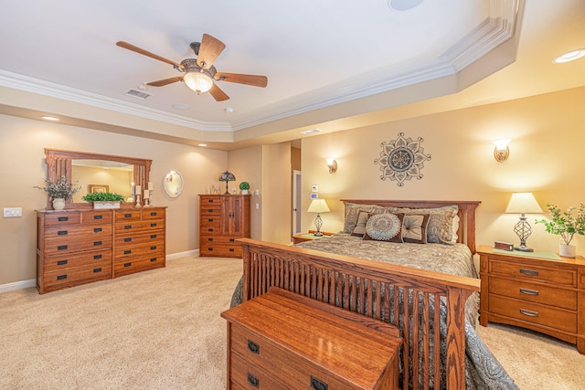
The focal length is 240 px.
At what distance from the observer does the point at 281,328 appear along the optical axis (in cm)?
145

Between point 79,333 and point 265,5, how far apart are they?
3359 mm

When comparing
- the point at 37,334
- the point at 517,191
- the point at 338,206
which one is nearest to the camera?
the point at 37,334

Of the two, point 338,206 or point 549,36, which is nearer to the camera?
point 549,36

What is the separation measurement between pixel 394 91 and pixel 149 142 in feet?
14.3

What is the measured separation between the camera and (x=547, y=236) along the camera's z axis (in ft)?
8.77

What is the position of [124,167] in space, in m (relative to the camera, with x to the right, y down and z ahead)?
(-3.04, -0.50, 4.36)

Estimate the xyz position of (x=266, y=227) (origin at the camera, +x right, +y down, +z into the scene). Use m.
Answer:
(-0.58, 0.74, 5.40)

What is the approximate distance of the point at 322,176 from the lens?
180 inches

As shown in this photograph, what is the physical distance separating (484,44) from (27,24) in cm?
391

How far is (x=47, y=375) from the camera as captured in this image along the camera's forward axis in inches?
70.6

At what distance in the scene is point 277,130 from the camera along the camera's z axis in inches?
165

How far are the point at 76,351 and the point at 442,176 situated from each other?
444 cm

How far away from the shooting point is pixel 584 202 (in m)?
2.52

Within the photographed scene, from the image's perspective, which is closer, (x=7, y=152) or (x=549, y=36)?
(x=549, y=36)

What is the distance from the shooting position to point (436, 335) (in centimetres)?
132

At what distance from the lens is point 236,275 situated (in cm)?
403

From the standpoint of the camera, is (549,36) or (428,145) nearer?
(549,36)

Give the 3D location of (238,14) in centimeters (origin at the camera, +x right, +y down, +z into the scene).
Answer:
(-43, -144, 192)

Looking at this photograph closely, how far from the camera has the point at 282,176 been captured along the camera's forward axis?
5.87 m

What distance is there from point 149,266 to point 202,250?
3.70 feet

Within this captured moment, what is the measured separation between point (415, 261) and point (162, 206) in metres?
4.34

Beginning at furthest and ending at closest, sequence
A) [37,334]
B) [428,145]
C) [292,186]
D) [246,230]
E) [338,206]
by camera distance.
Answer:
[292,186], [246,230], [338,206], [428,145], [37,334]
